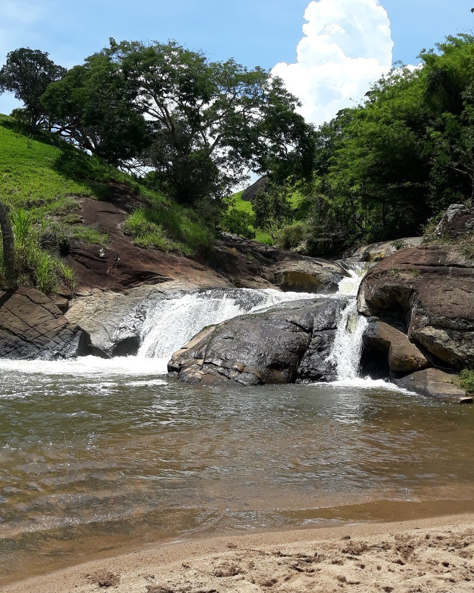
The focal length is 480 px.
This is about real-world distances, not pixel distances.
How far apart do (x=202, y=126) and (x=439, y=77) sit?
1141cm

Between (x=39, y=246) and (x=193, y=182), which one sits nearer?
(x=39, y=246)

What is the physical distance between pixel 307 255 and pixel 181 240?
9.35 metres

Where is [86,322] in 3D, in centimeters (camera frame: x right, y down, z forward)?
(-438, 75, 1414)

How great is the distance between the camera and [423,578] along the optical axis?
2.72m

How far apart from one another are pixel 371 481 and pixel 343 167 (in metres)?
24.3

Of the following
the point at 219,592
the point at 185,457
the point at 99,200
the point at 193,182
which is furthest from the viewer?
the point at 193,182

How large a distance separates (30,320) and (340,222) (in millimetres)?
19255

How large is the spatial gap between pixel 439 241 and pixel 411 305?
7.77ft

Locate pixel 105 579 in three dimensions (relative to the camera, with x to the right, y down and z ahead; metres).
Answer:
(-0.78, 1.67, 2.85)

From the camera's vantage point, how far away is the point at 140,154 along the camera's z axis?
25649mm

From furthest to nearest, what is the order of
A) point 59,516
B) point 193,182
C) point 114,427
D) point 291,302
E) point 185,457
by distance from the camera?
point 193,182 → point 291,302 → point 114,427 → point 185,457 → point 59,516

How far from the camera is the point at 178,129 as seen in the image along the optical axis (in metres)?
25.6

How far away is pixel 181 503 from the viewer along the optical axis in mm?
4099

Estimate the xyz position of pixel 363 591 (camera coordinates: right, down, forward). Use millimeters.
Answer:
(681, 1593, 2597)

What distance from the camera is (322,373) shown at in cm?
1059

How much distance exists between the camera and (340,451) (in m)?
5.60

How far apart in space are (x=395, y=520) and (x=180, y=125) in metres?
24.6

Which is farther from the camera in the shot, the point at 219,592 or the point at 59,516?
the point at 59,516

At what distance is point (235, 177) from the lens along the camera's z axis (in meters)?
27.0

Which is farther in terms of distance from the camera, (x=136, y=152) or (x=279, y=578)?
(x=136, y=152)

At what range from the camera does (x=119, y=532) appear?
11.8 ft

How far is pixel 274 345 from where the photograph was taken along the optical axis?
10.8 meters
